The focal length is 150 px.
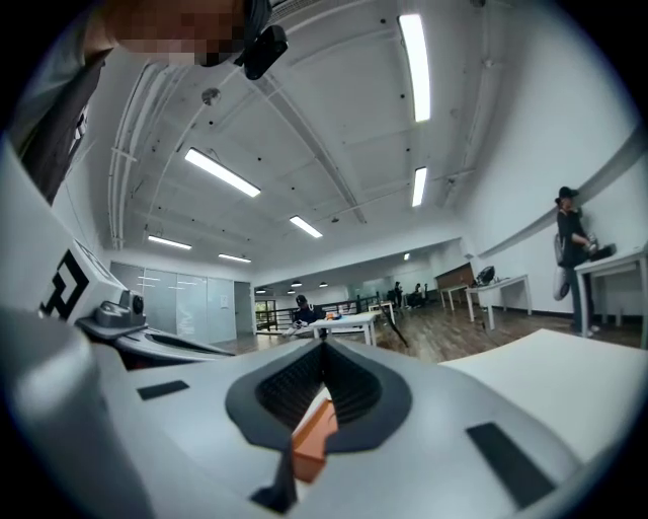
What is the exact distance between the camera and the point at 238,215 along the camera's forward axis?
3738mm

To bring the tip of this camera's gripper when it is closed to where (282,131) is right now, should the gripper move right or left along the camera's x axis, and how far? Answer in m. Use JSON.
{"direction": "left", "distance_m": 0.665}

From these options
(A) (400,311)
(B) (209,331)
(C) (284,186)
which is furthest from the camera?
(A) (400,311)

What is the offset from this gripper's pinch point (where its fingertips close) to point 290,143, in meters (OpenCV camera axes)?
(-0.593, -2.057, 2.029)

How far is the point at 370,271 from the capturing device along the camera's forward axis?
228.86 inches

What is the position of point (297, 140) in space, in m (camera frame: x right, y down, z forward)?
(-0.476, -2.032, 2.104)

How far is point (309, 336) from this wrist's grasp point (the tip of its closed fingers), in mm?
2478

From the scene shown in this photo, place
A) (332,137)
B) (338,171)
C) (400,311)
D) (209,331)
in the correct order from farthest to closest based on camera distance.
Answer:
(400,311) → (209,331) → (338,171) → (332,137)

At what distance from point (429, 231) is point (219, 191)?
5.429 metres

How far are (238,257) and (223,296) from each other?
62.02 inches

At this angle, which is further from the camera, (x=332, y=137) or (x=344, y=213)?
(x=344, y=213)

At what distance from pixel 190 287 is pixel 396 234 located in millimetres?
6587

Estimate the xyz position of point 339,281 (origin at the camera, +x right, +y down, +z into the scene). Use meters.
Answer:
(0.549, 0.716, 6.108)

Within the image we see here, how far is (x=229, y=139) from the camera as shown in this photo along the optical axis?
1.801 metres

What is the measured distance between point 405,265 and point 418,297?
1286mm

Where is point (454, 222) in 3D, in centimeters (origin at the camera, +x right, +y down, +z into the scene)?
(360.7, -115.8, 350.0)

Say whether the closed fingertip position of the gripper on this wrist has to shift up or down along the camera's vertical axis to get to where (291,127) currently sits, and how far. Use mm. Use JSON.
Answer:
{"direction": "up", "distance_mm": 1952}

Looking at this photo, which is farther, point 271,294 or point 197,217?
point 271,294

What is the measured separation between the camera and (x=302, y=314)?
2.618 m

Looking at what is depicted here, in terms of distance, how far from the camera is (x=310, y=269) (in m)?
5.239

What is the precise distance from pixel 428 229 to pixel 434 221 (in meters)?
0.319

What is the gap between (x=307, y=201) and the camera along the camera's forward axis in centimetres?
365.9

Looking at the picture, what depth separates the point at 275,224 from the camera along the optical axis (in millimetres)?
4473

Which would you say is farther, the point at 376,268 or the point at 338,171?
the point at 376,268

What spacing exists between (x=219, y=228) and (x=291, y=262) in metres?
2.699

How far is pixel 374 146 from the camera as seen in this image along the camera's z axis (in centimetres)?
221.1

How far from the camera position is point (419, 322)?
3.691 meters
